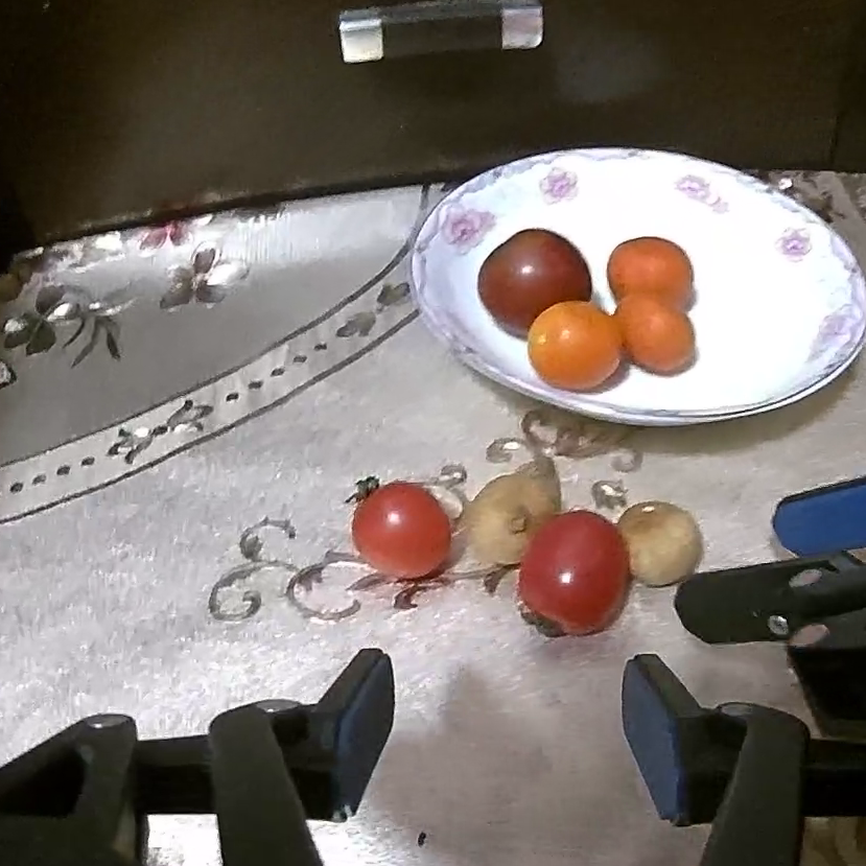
Prompt: If the photo were a map with north at the top, would the dark maroon round fruit seen at (534, 279) be north of the small red round tomato seen at (400, 530)?
Response: yes

Prompt: Does nudging the small red round tomato seen at (400, 530) on its left side, as the camera sees it, move it farther or closer, relative to the dark maroon round fruit seen at (534, 279)?
Response: closer

Prompt: Would the horizontal pixel coordinate of the centre be larger than that of the larger red tomato seen at (572, 571)?
Response: no

Prompt: If the dark maroon round fruit seen at (534, 279) were packed so it is in the same image column as the small red round tomato seen at (400, 530), would that mean pushing it left?
Response: yes

